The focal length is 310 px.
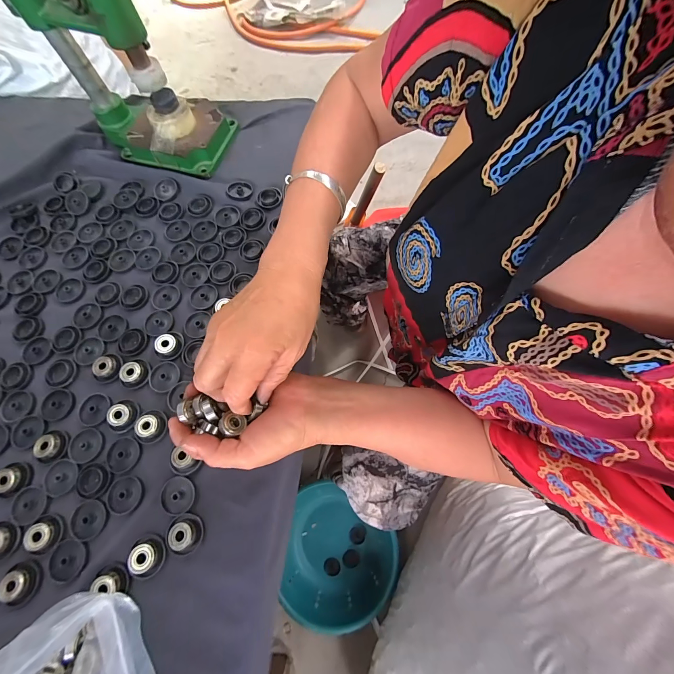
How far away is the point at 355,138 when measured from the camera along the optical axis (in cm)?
27.9

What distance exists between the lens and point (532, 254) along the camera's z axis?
6.96 inches

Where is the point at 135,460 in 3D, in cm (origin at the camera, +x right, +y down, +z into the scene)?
(-20.5, 12.6, 31.2)

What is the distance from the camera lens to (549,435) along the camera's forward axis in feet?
0.79

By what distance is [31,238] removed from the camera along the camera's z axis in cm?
41.1

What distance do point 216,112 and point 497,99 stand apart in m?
0.42

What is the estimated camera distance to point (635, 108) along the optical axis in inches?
5.34

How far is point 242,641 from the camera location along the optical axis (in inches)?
10.17

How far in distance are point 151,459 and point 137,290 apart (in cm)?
20.2

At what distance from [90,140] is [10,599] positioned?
57.3 cm

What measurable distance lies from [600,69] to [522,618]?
546mm

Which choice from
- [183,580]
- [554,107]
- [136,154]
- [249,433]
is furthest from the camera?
[136,154]

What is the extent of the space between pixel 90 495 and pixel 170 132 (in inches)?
17.76

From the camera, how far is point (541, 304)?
0.602 feet

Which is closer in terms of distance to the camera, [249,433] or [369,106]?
[249,433]

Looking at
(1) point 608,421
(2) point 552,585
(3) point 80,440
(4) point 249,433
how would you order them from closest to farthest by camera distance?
1. (1) point 608,421
2. (4) point 249,433
3. (3) point 80,440
4. (2) point 552,585

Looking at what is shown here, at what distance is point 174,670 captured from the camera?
0.24 meters

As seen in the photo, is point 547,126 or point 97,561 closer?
point 547,126

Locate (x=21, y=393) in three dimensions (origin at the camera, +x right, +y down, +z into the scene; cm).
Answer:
(-35.1, 6.3, 34.1)

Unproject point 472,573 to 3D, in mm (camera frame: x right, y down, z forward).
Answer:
(203, 355, 459)

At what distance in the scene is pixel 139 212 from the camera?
16.56 inches

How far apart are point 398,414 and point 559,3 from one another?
0.28 meters

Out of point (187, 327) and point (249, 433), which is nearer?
point (249, 433)
